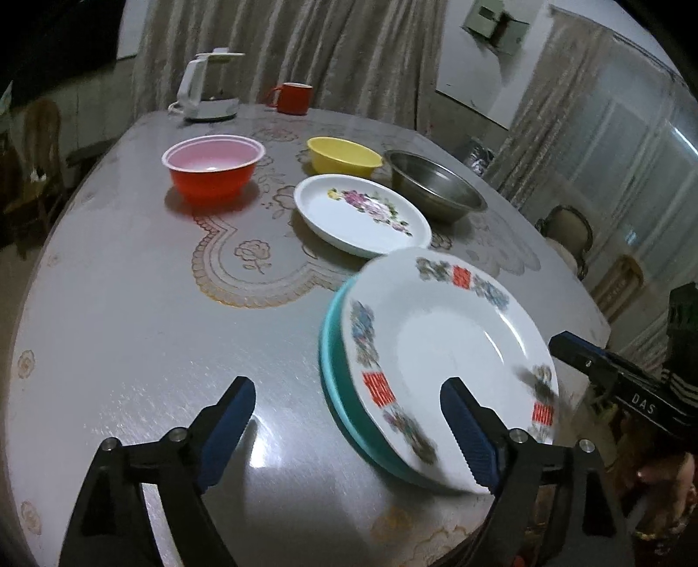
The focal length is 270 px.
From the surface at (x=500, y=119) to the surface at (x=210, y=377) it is 310.4 cm.
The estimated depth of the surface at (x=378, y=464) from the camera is 14.2 cm.
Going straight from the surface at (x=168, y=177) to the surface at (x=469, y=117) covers 280.7 cm.
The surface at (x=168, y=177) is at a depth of 26.3 cm.
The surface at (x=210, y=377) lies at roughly 14.6 cm from the camera.
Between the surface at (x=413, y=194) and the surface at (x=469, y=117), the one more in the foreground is the surface at (x=413, y=194).
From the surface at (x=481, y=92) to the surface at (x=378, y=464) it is 302.8 cm.
